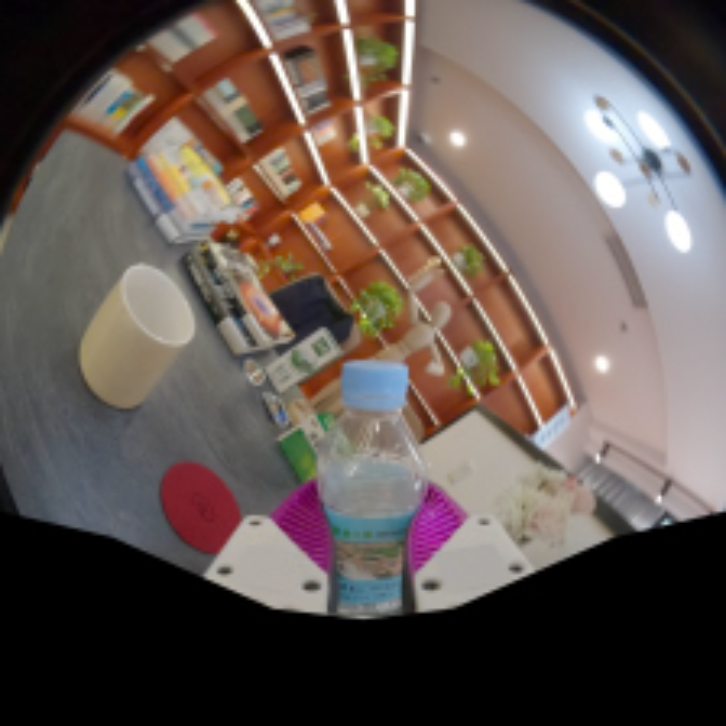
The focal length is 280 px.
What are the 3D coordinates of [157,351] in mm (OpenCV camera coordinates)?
(-141, -7, 153)

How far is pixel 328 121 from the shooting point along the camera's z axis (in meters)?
1.514

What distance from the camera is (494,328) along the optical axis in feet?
7.627

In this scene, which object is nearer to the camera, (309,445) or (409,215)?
(309,445)

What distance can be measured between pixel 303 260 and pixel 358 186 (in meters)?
0.923

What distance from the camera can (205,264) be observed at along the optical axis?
413 mm

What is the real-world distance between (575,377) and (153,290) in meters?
3.068

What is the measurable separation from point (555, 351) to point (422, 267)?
1492 mm

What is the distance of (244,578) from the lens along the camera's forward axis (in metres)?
0.056

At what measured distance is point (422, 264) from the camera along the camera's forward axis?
2385 millimetres

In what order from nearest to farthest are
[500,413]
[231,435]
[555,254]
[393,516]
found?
[393,516] < [231,435] < [555,254] < [500,413]

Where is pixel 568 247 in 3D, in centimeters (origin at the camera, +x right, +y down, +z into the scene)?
(144.2, -80.2, 147.8)

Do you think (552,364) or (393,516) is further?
(552,364)

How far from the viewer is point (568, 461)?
227.5cm

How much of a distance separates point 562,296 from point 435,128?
181.4 cm

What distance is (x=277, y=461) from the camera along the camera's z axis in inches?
13.76

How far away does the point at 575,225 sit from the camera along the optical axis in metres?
1.279
